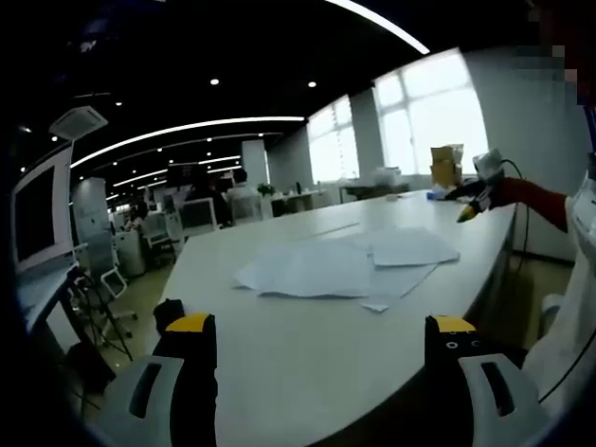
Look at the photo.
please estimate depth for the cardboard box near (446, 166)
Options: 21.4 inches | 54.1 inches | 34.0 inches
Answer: 54.1 inches
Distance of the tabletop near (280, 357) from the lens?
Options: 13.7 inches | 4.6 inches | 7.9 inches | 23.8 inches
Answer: 7.9 inches
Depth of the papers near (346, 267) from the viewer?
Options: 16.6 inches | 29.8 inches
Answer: 16.6 inches
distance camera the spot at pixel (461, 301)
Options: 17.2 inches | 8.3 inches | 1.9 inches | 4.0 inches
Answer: 8.3 inches
